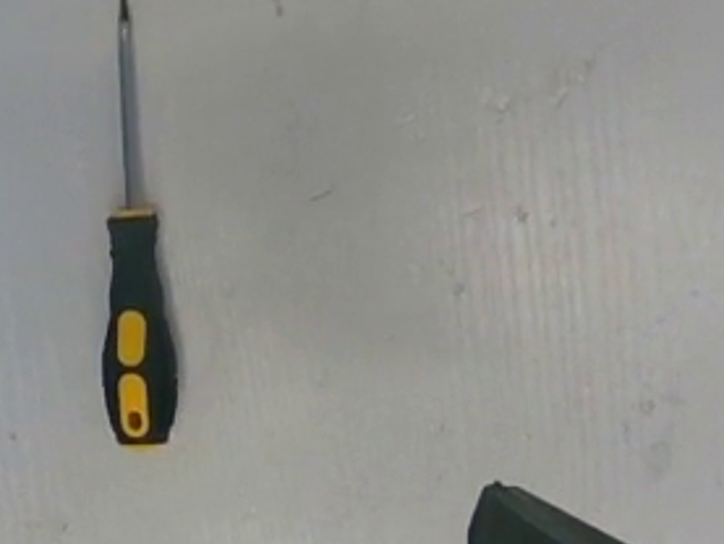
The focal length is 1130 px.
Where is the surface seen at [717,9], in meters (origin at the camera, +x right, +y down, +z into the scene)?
(0.111, -0.083, 0.393)

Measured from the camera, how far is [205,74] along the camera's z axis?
0.39 m

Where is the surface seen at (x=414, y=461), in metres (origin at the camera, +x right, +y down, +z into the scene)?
(0.017, 0.068, 0.408)

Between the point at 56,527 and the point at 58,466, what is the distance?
24 millimetres

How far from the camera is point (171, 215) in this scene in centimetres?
39.7

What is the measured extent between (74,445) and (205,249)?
3.50 inches

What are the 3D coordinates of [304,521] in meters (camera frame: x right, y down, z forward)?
(-0.022, 0.092, 0.411)

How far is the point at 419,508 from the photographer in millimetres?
410

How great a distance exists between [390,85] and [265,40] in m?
0.04

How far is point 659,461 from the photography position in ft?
1.34

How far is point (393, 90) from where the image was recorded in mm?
394

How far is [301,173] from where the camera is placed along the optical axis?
15.62 inches

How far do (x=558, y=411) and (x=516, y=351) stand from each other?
26mm

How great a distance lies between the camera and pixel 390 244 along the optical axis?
40.0cm

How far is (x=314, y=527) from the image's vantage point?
411mm

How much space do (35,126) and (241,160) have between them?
7.5cm

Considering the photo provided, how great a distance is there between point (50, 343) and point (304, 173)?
0.364 ft

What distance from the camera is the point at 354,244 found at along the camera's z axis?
399 millimetres
